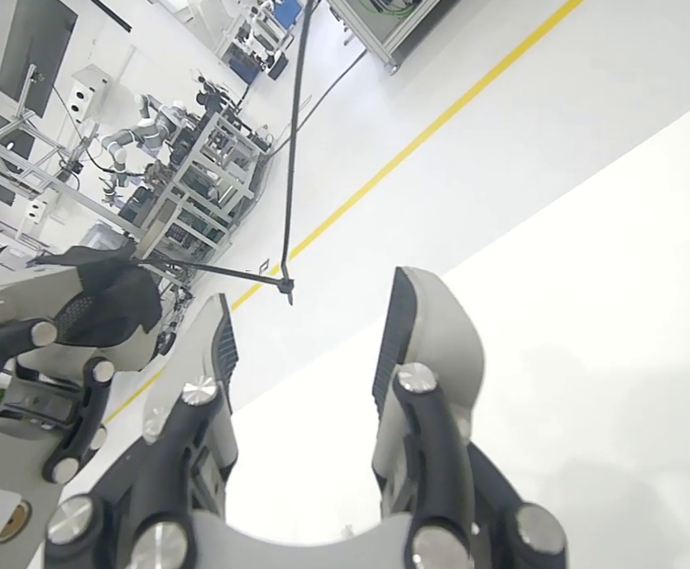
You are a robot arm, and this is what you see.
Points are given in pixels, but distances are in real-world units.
Input: Compute the norm of the vector from the spot at (505,181) to the spot at (639,251).
Output: about 4.1ft
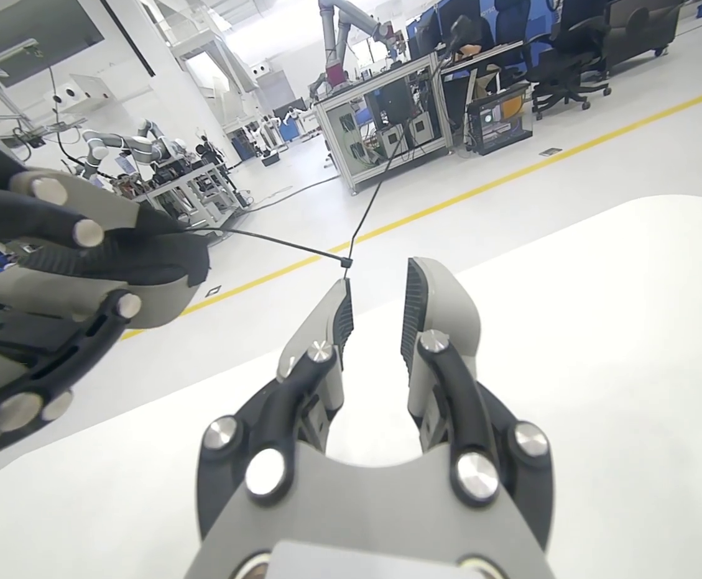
Input: Compute the norm of the vector from the spot at (334,68) to the spot at (373,302).
Output: about 8.5ft
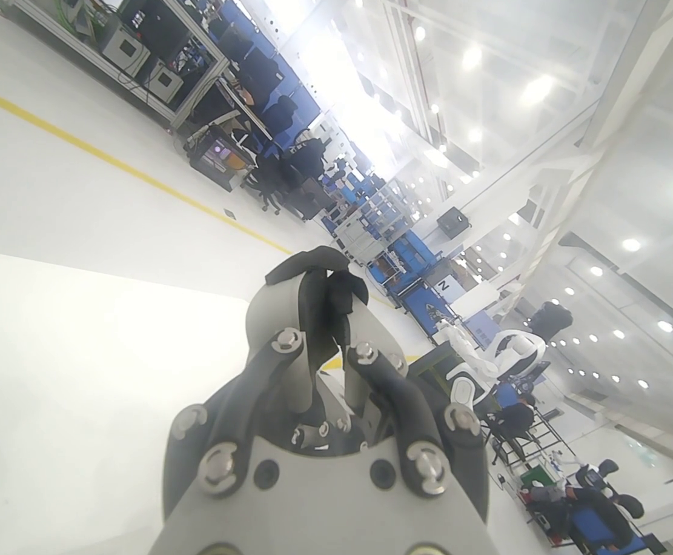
Input: Compute the norm of the vector from the spot at (587,546) to the tabletop at (49,339).
Output: about 21.2ft
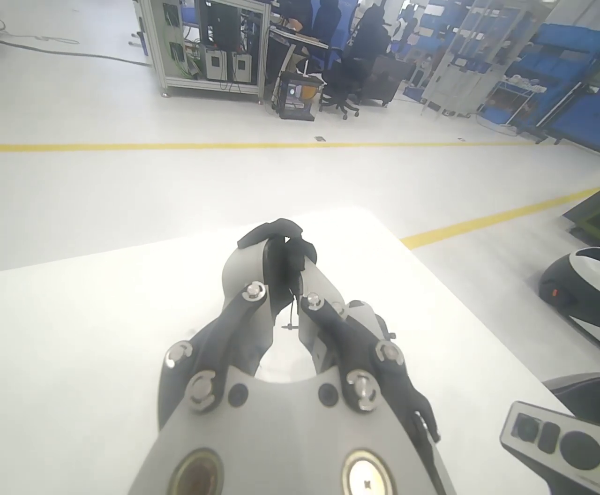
Input: Compute the norm of the vector from the white table at (94,304) to the spot at (150,226).
Output: about 3.6ft
